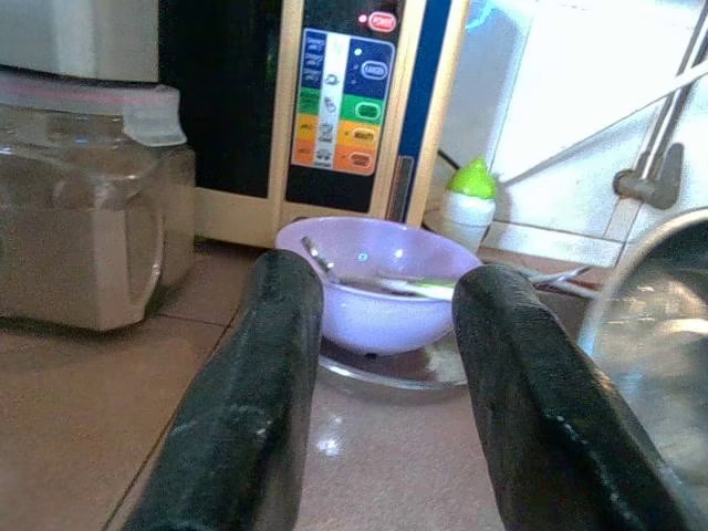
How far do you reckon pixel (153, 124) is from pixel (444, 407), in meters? 0.234 m
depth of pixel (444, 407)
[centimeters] 26.5 cm
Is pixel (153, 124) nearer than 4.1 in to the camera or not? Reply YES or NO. NO
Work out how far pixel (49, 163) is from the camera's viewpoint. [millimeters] 228 mm
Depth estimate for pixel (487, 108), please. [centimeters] 50.1 cm
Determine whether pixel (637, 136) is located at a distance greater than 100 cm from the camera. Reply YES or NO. NO
